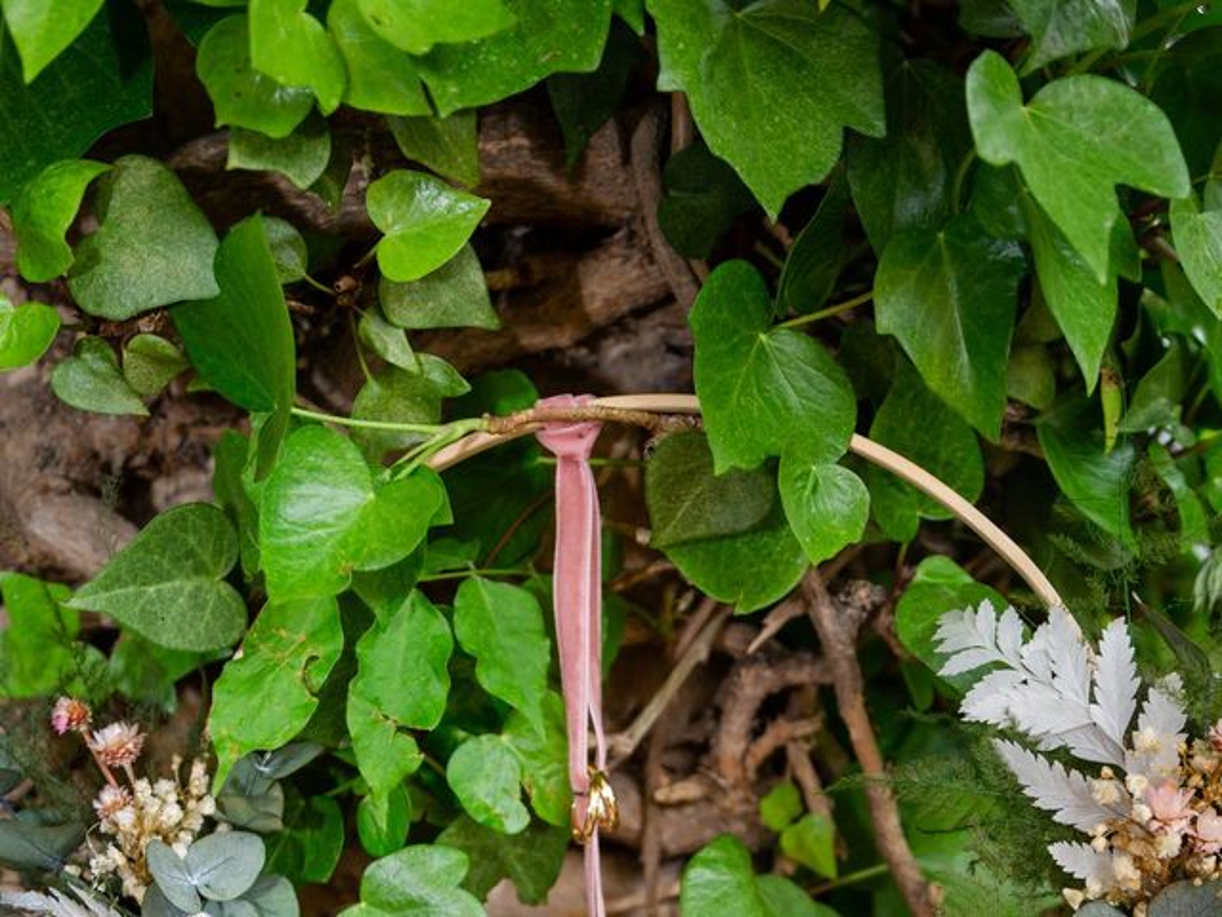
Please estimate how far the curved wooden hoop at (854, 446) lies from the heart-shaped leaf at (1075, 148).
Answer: 12.3 cm
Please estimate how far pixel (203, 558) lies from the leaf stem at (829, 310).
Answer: 20.6 cm
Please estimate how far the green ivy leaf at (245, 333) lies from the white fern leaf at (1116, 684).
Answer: 26.3 cm
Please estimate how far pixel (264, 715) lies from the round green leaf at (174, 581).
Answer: 5.2 cm
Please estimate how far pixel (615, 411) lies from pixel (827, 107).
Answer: 11.0 cm
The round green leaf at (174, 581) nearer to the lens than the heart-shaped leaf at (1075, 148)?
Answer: no
